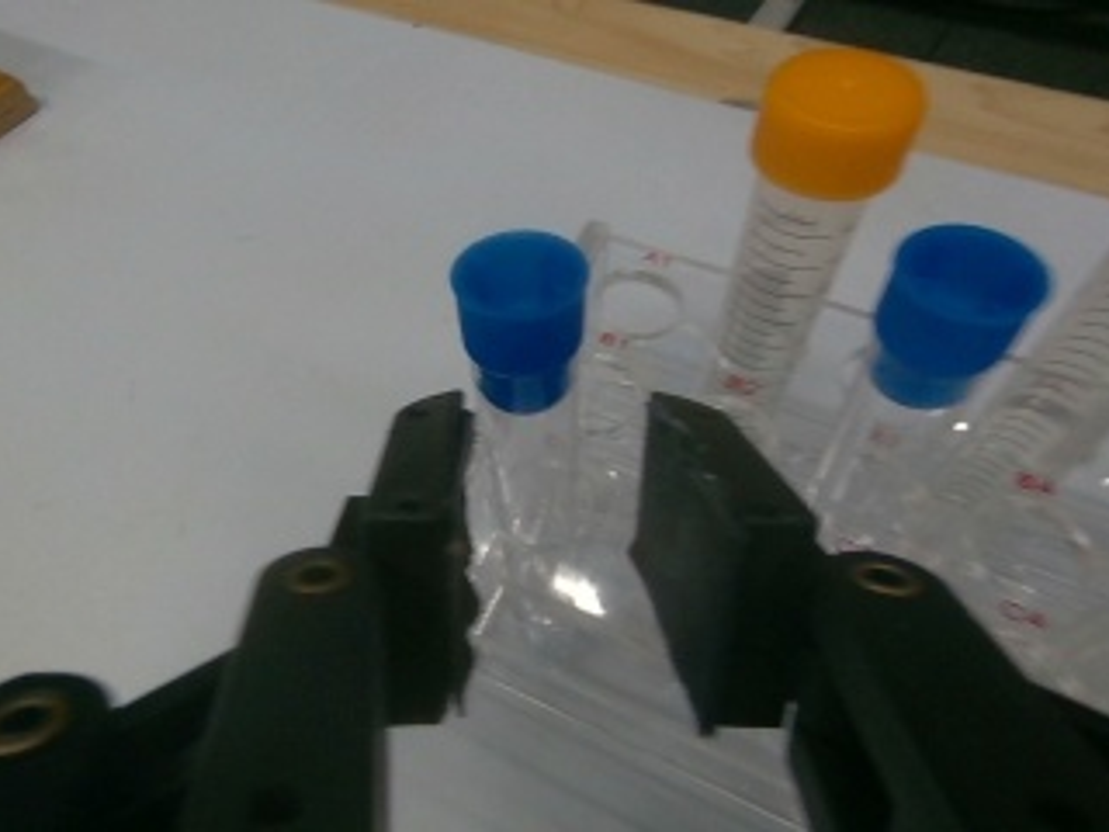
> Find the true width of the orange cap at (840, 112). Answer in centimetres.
The orange cap at (840, 112): about 1.9 cm.
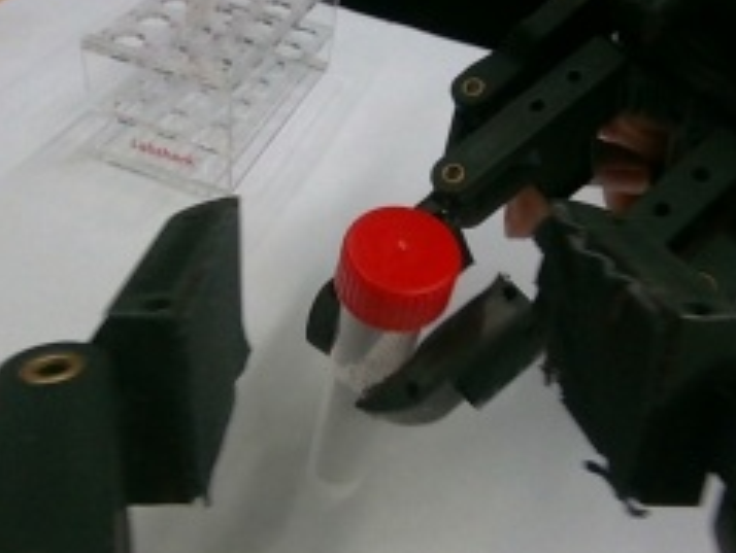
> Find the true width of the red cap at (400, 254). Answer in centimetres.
The red cap at (400, 254): about 2.0 cm.
